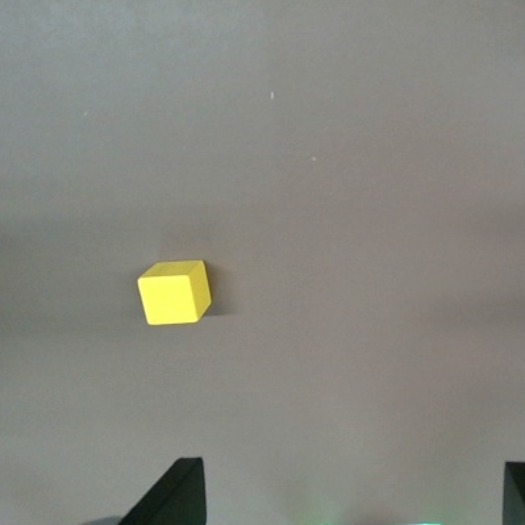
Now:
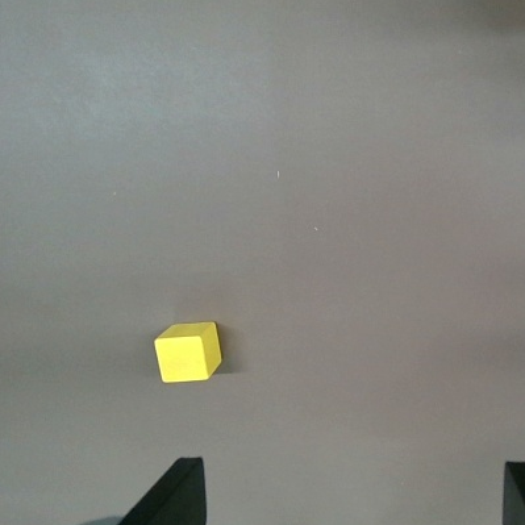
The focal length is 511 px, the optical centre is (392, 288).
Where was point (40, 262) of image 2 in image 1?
[4, 191]
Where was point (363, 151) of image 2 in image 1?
[368, 71]
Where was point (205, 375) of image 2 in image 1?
[194, 318]
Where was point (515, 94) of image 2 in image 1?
out of view
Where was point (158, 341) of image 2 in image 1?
[142, 280]
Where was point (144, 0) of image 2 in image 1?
out of view
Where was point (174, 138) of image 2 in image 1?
[152, 50]
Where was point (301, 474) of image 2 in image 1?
[297, 419]
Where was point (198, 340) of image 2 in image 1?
[185, 279]
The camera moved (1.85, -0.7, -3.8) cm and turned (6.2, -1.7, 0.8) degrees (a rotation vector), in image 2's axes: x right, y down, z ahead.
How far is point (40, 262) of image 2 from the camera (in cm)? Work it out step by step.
Match in image 1: (4, 191)
Lens distortion: too large to triangulate
Depth ≈ 54.3 cm
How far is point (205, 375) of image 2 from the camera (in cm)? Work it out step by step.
Match in image 1: (194, 318)
Lens distortion: small
Without the rotation = (194, 318) rotated by (-6.2, 1.7, -0.8) degrees = (210, 376)
Disparity in x = 210 - 205 = 5 px, too small to triangulate
Depth ≈ 52.0 cm
